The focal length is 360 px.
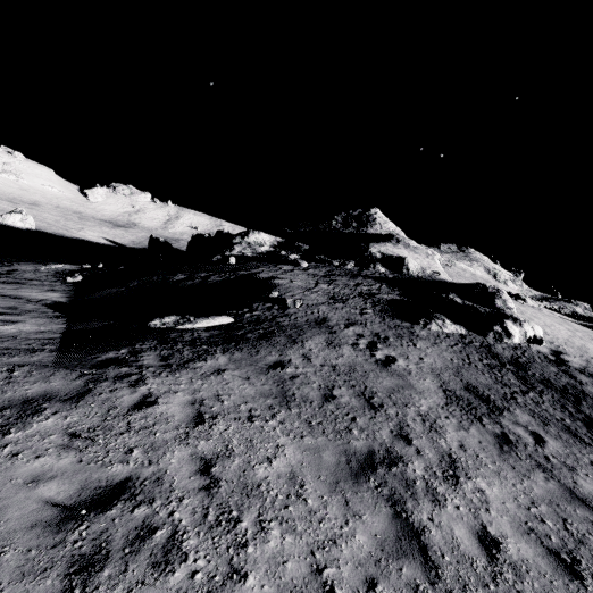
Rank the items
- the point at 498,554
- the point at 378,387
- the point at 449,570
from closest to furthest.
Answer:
the point at 449,570 → the point at 498,554 → the point at 378,387

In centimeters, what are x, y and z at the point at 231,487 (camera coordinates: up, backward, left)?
(-267, -518, 92)

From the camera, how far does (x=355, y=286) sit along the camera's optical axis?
78.0 feet

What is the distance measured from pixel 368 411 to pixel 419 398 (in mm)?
2127

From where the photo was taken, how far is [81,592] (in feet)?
11.1

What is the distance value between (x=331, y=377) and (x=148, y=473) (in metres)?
5.69

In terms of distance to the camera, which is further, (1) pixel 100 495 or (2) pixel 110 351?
(2) pixel 110 351

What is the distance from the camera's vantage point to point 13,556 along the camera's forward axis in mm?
3542

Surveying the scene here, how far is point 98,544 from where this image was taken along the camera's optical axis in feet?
12.7

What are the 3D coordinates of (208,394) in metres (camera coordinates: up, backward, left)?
(-2.06, -7.70, 1.86)

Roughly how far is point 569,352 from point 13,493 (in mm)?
21739

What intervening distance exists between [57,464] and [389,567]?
4386mm

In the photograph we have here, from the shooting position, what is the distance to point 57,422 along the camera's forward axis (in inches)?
222

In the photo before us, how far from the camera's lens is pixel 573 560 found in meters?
5.40

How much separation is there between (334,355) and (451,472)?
5424 mm

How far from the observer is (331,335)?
44.8 feet

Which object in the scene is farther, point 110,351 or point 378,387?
point 378,387

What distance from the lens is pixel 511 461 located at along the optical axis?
25.4 ft

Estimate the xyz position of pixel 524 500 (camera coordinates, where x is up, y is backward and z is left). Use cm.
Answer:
(-349, -654, -389)

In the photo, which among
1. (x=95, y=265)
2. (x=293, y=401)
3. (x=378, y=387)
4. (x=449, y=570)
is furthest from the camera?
(x=95, y=265)

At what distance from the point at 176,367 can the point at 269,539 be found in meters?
5.04

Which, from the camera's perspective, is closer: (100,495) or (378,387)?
(100,495)

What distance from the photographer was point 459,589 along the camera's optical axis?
448 centimetres
